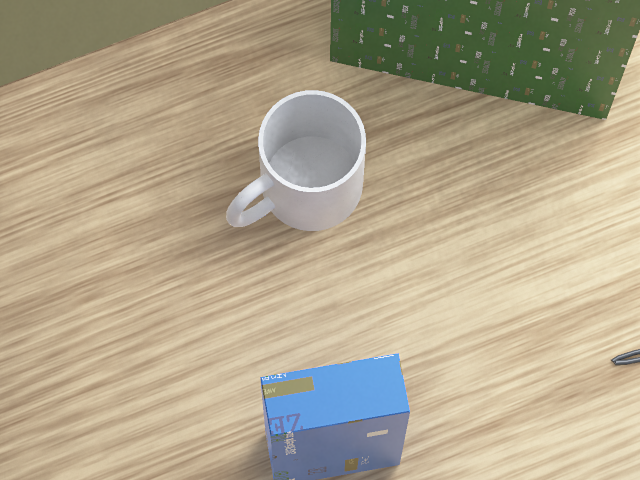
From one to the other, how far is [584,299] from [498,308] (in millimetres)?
61

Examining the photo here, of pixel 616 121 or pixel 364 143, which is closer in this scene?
pixel 364 143

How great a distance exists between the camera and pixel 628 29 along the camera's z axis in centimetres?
148.2

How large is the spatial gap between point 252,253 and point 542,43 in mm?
257

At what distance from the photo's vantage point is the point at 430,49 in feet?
5.227

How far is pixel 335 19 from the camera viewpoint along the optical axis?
158.0 cm

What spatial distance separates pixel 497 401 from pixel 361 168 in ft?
0.623

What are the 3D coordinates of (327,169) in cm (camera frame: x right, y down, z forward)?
(0.5, -5.1, 163.2)

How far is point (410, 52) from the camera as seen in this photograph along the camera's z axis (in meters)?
1.607

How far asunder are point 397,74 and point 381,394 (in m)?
0.325

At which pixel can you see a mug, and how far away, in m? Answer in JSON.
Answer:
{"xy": [309, 158], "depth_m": 1.635}

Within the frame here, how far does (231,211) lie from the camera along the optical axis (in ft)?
5.111

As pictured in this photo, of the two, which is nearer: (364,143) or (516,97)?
(364,143)

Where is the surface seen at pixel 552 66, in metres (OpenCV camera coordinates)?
(0.160, -0.120, 1.572)

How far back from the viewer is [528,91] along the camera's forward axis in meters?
1.628

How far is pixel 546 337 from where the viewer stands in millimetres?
1602

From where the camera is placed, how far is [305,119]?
5.261 ft
